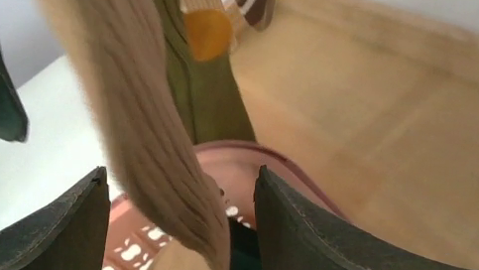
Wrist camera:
<question>The basket @ (231, 160) closer than 60 millimetres to the fingertips?</question>
<answer>No</answer>
